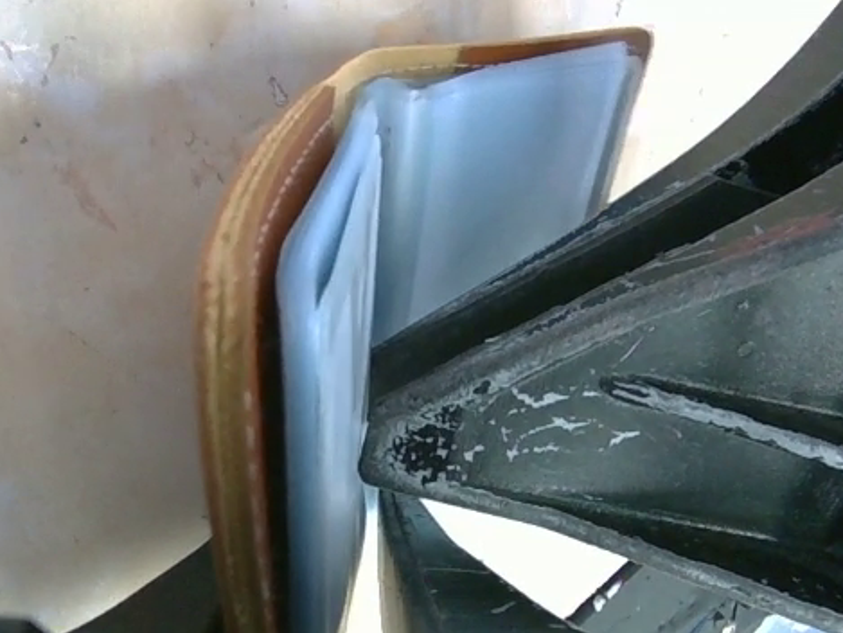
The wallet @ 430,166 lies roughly 6 centimetres from the fingertips.
